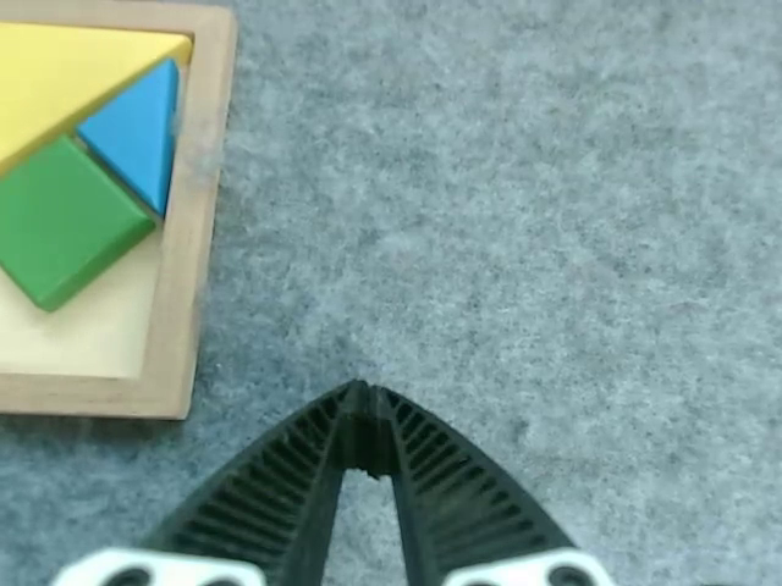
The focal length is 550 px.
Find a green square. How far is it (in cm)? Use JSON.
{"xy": [69, 220], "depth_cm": 14.2}
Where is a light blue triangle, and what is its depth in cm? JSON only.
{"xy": [128, 133], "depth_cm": 15.0}
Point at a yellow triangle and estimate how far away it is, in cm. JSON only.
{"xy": [61, 72], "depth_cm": 15.4}
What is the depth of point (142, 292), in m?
0.146
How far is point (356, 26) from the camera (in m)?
0.175
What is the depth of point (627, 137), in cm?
16.9
